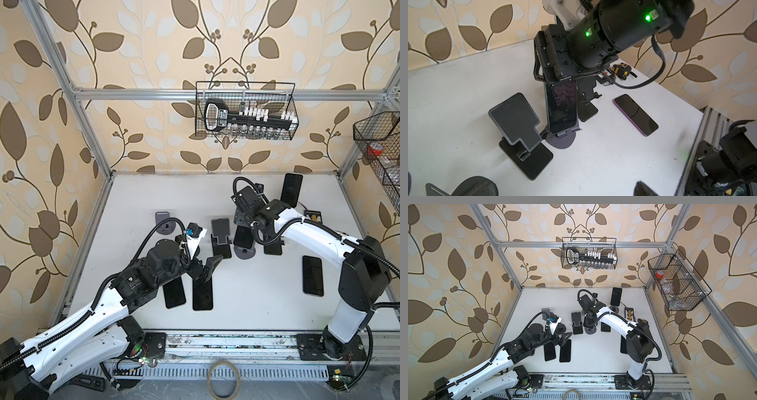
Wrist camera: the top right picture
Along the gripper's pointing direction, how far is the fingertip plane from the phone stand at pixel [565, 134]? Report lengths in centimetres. about 19.6cm
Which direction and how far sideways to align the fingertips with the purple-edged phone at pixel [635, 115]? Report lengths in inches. right: 9.1in
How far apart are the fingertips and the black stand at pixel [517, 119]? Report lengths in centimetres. about 17.9cm
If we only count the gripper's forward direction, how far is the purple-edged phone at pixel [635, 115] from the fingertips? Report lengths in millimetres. about 328mm
